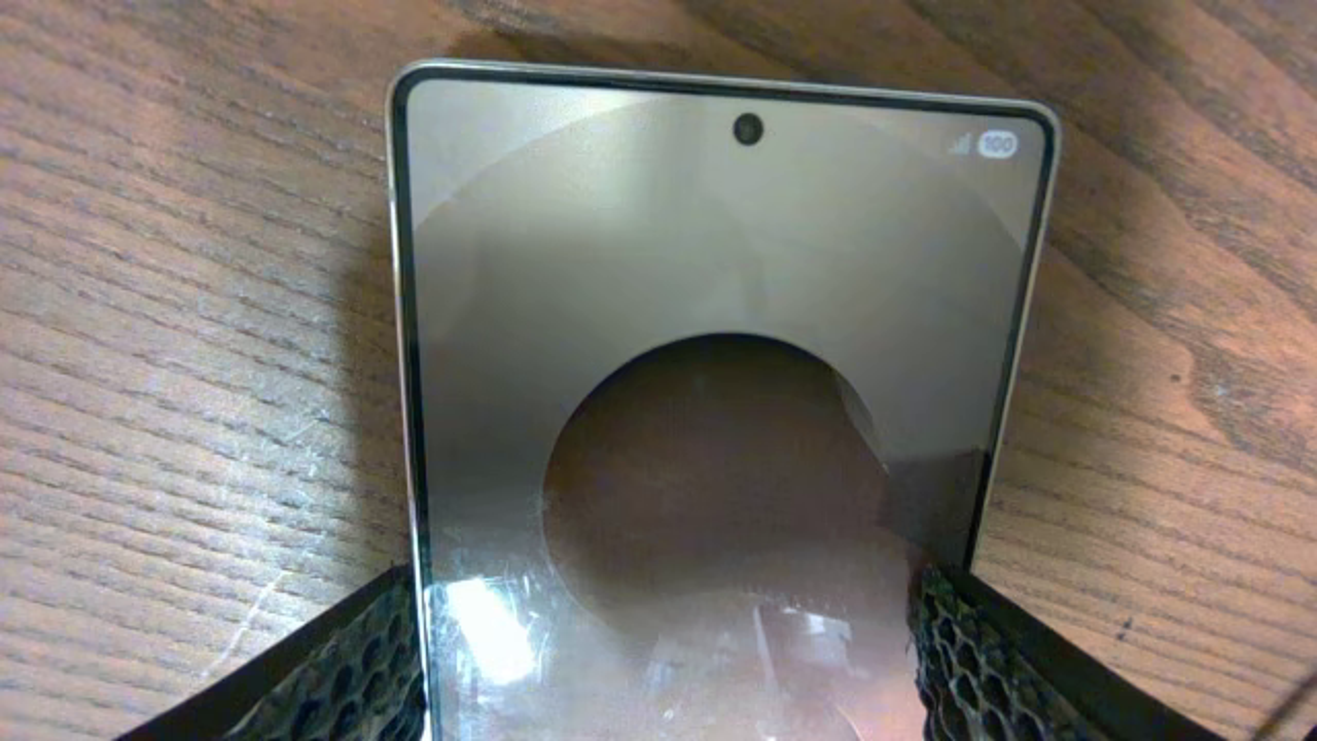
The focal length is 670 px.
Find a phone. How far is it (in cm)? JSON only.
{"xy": [715, 258], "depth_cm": 8.7}
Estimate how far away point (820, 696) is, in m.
0.111
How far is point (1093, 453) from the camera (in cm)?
10.6
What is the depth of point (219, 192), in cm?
8.0
